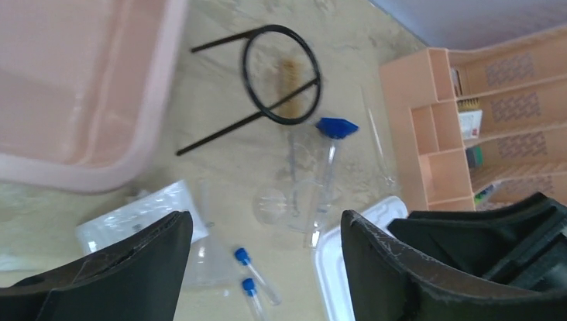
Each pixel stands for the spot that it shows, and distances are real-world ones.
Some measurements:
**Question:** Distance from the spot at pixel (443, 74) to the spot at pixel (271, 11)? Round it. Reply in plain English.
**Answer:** Going straight from the spot at pixel (271, 11) to the spot at pixel (443, 74) covers 29 centimeters.

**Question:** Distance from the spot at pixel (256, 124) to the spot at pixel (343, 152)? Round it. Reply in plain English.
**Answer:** Going straight from the spot at pixel (343, 152) to the spot at pixel (256, 124) covers 15 centimeters.

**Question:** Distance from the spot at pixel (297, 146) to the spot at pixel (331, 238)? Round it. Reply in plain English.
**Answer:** Going straight from the spot at pixel (331, 238) to the spot at pixel (297, 146) covers 13 centimeters.

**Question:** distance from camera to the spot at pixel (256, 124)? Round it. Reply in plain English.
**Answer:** From the viewpoint of this photo, the spot at pixel (256, 124) is 40 centimeters away.

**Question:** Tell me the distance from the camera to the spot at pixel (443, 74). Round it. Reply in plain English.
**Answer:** The distance from the camera to the spot at pixel (443, 74) comes out to 53 centimeters.

